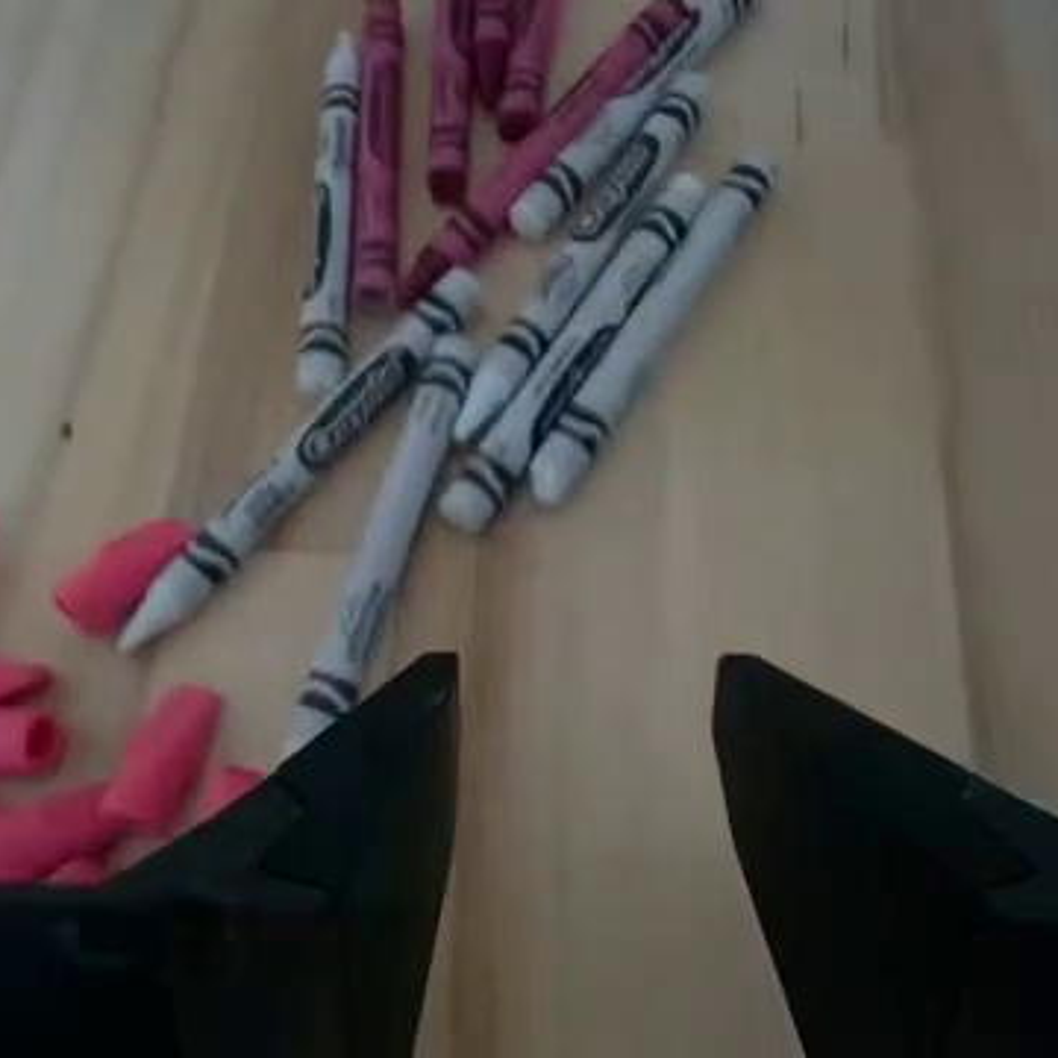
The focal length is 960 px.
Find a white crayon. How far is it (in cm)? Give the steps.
Pixel: (198, 571)
Edge pixels: (121, 650), (475, 281)
Apparent size = sqrt((475 - 121)^2 + (650 - 281)^2) = 511 px
Actual size: about 9.2 cm
Depth = focal length * actual size / apparent size = 960 * 9.2 / 511 = 17.3 cm
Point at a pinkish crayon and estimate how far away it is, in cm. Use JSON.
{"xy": [380, 48], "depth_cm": 20.5}
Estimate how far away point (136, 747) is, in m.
0.151
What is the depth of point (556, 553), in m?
0.163
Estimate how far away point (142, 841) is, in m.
0.148
